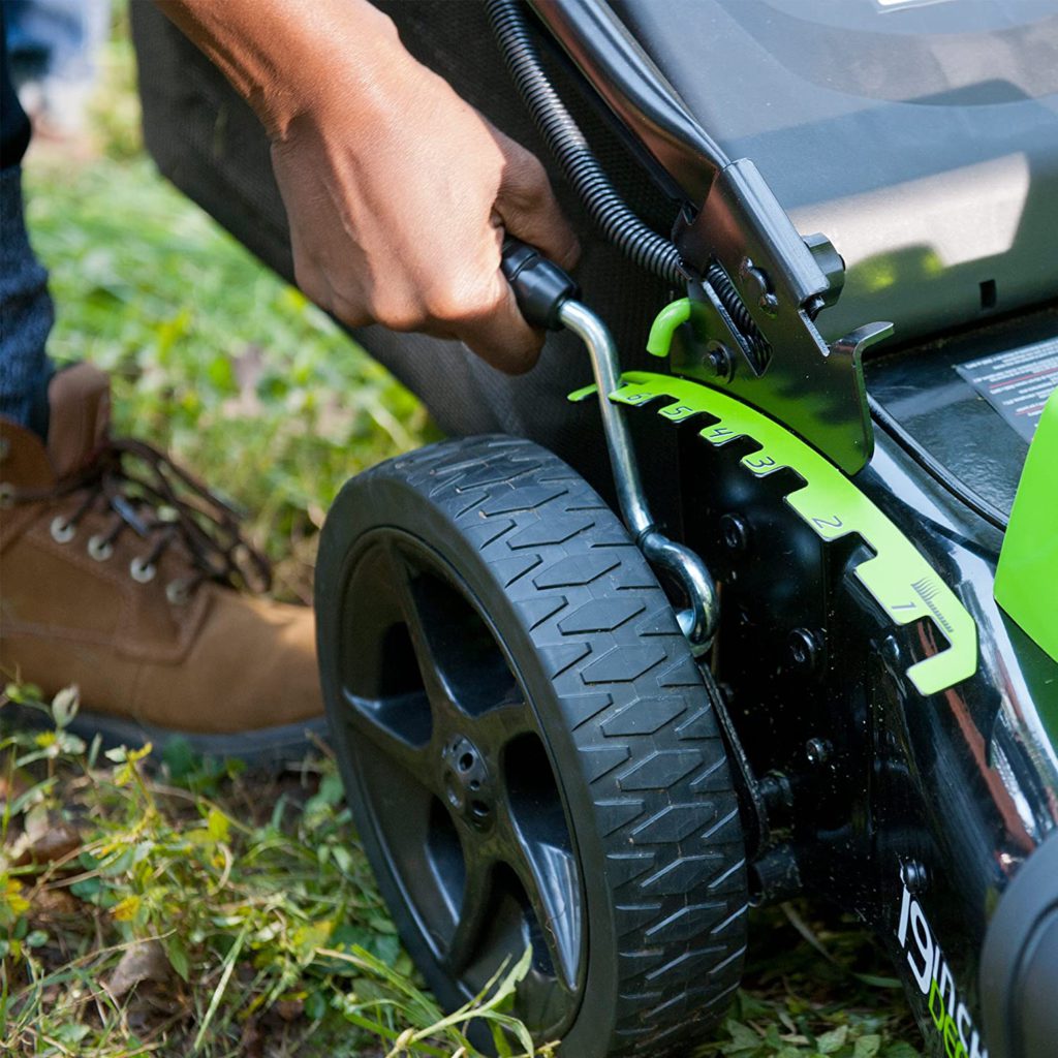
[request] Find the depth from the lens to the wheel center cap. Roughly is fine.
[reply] 790 mm
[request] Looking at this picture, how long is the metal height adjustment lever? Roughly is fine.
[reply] 161 mm
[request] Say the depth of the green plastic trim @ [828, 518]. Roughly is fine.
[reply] 702 mm
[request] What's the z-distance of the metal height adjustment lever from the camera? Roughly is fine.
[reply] 786 mm
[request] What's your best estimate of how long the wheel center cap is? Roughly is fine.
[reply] 36 mm
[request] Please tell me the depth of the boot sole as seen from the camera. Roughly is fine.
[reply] 1051 mm
